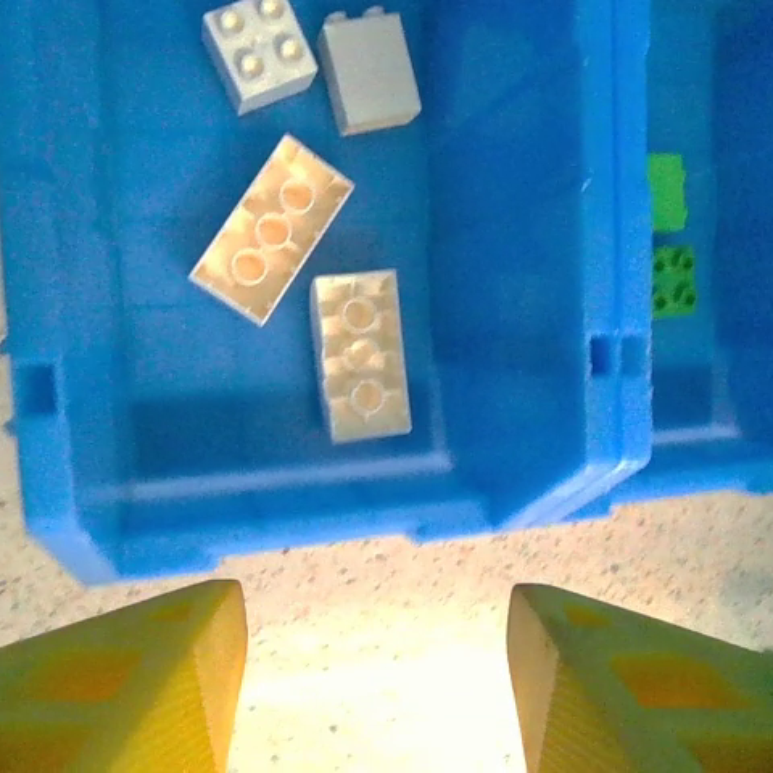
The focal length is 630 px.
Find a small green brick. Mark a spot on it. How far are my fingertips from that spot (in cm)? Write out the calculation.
Where the fingertips would meet: pixel (375, 615), depth ≈ 9.3 cm
Small green brick: pixel (665, 169), depth ≈ 26.3 cm
Forward = object depth - fingertip depth = 26.3 - 9.3 = 17.0 cm
Right of the fingertips ≈ 12.5 cm
Down from the fingertips ≈ -12.5 cm
Total distance = √(forward² + right² + down²) = √(17.0² + 12.5² + (-12.5)²) = 24.5 cm
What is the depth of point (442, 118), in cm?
25.3
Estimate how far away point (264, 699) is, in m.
0.27
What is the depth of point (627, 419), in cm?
17.5
